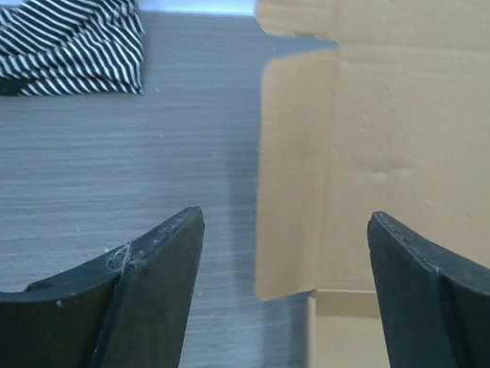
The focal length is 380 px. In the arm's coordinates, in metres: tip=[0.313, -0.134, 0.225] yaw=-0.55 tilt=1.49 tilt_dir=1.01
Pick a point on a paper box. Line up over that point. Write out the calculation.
Paper box: pixel (445, 117)
Going straight down, the gripper lands at: (250, 331)
Offset right in the image ≈ 0.099 m
Offset up in the image ≈ 0.082 m
Image right, in the arm's axes = (cos(yaw), sin(yaw)) = (cos(-0.55), sin(-0.55)) = (0.853, -0.523)
Image up, in the arm's axes = (-sin(yaw), cos(yaw)) = (0.523, 0.853)
Move = offset right × image right + offset up × image up = 0.099 × (0.853, -0.523) + 0.082 × (0.523, 0.853) = (0.127, 0.018) m
New position = tip + move = (0.313, -0.134) + (0.127, 0.018) = (0.440, -0.116) m
Distance to move = √(0.127² + 0.018²) = 0.128 m
Already lined up (within 0.02 m)? 0.128 ≥ 0.02, so no
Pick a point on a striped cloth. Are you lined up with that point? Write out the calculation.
Striped cloth: pixel (71, 40)
Going straight down, the gripper lands at: (250, 331)
Offset right in the image ≈ -0.238 m
Offset up in the image ≈ 0.314 m
Image right, in the arm's axes = (cos(yaw), sin(yaw)) = (cos(-0.55), sin(-0.55)) = (0.853, -0.523)
Image up, in the arm's axes = (-sin(yaw), cos(yaw)) = (0.523, 0.853)
Move = offset right × image right + offset up × image up = -0.238 × (0.853, -0.523) + 0.314 × (0.523, 0.853) = (-0.039, 0.392) m
New position = tip + move = (0.313, -0.134) + (-0.039, 0.392) = (0.274, 0.258) m
Distance to move = √((-0.039)² + 0.392²) = 0.394 m
Lined up (within 0.02 m)? 0.394 ≥ 0.02, so no
